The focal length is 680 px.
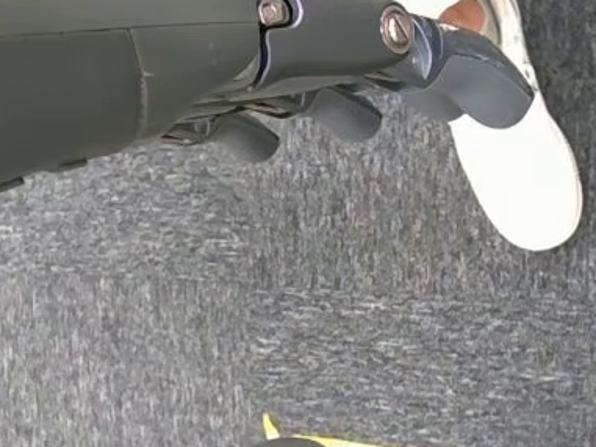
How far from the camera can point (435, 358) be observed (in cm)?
69.3

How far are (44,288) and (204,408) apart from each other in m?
0.303

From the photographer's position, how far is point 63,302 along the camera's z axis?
948mm

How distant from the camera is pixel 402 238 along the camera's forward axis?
0.711 metres

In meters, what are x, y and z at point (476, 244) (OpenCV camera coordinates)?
(0.180, 0.022, 0.674)

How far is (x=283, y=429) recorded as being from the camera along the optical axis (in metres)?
0.782

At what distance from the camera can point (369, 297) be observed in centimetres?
72.9

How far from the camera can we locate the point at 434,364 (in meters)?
0.694

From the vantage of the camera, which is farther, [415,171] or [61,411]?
[61,411]

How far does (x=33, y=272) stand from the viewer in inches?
38.45

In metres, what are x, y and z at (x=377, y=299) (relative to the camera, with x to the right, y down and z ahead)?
(0.087, 0.082, 0.724)

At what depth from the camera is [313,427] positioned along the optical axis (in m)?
0.763

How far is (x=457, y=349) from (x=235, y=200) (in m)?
0.311

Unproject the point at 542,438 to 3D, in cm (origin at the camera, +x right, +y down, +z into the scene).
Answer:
(24.2, 21.3, 64.1)

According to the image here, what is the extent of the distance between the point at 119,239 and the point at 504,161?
512 mm

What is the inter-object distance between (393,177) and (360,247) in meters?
0.084

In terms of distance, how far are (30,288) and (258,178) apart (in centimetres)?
40.5

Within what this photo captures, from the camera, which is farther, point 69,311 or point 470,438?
point 69,311

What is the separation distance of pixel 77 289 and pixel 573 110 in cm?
66.4

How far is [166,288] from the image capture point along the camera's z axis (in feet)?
2.828

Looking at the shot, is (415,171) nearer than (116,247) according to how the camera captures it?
Yes
